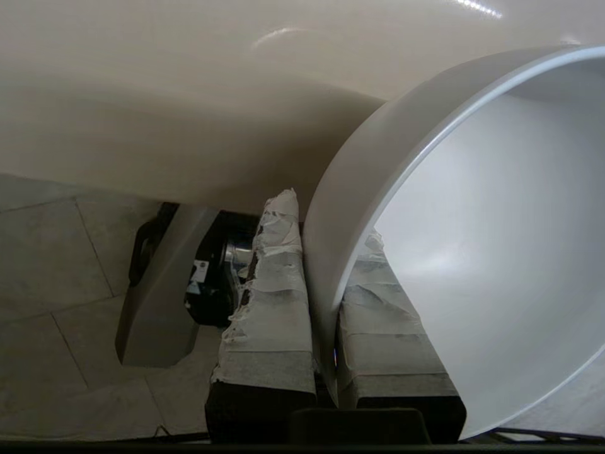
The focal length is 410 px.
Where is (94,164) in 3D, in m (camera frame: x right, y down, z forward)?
(-0.099, -0.030, 0.189)

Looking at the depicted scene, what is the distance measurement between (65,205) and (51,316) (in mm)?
358

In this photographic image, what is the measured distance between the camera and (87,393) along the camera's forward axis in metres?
1.299

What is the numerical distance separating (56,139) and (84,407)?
144.8cm

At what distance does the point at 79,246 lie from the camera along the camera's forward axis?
3.554 feet

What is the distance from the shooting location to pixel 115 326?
48.17 inches

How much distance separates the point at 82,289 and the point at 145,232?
376 millimetres

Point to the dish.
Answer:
(505, 253)

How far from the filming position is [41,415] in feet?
4.186

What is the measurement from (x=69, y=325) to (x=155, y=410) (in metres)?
0.461

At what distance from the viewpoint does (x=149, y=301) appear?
37.40 inches

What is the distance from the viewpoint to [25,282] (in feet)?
3.544

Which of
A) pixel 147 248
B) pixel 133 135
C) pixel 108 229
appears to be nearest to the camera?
pixel 133 135

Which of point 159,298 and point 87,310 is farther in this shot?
point 87,310

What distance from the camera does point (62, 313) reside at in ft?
3.776

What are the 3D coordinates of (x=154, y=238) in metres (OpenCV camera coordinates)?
(-0.345, 0.026, 0.932)

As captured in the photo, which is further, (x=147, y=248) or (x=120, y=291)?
(x=120, y=291)

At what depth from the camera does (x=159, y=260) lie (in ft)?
3.033
